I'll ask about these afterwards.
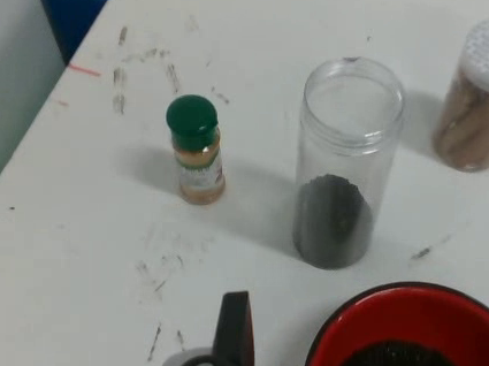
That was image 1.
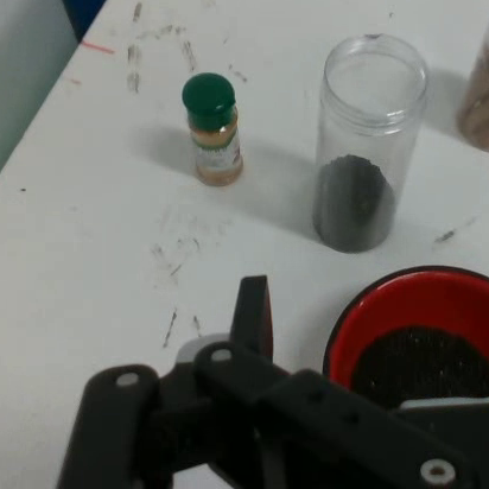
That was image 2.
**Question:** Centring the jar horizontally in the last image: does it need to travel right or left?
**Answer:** left

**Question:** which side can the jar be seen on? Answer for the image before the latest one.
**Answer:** right

